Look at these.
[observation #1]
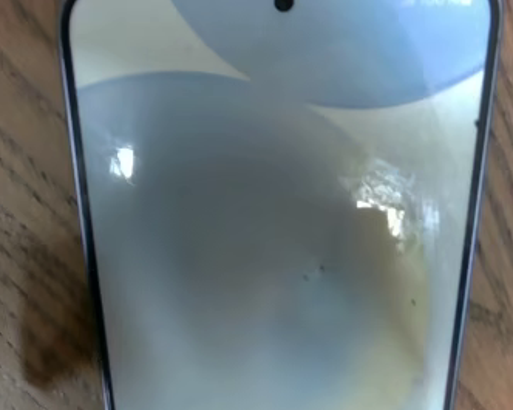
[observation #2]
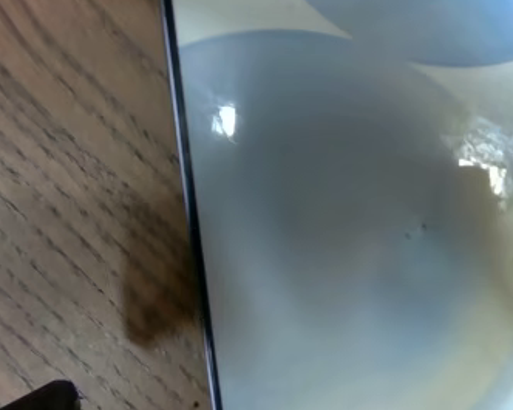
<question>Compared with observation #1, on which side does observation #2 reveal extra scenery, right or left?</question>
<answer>left</answer>
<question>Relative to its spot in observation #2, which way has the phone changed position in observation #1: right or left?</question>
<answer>left</answer>
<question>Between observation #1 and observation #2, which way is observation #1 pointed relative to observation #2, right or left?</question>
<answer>right</answer>
